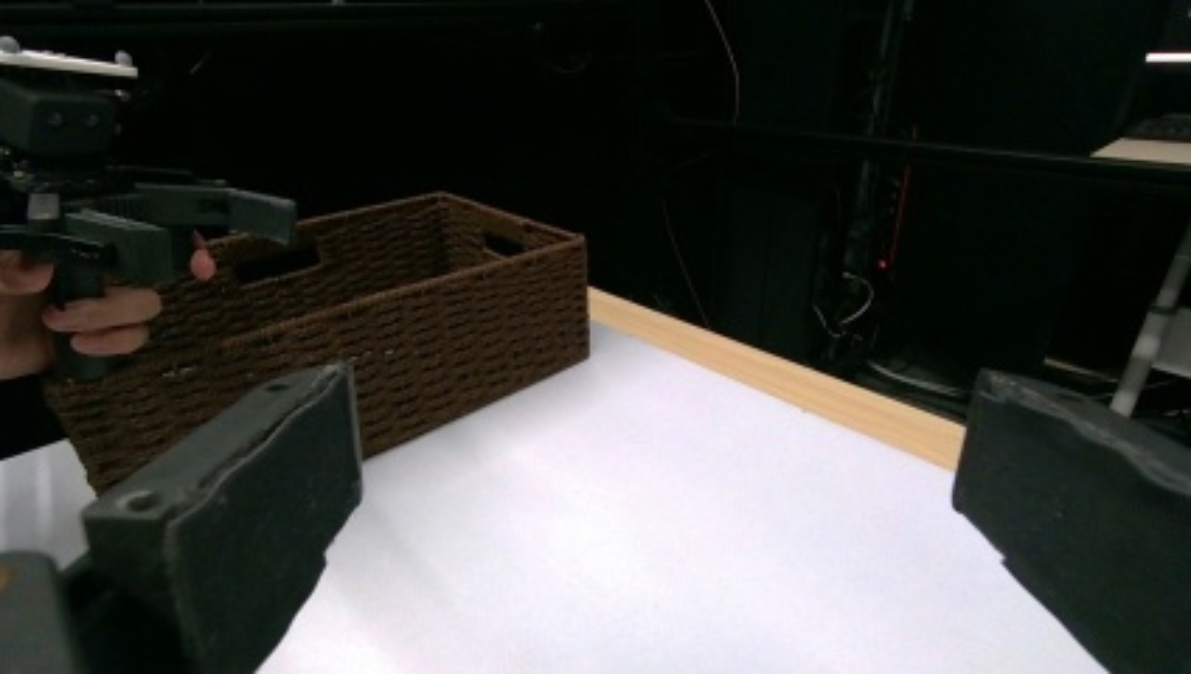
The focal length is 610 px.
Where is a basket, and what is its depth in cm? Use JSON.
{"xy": [422, 307], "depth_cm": 45.2}
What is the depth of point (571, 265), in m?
0.542
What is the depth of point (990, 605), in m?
0.326
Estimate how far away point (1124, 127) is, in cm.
109.7
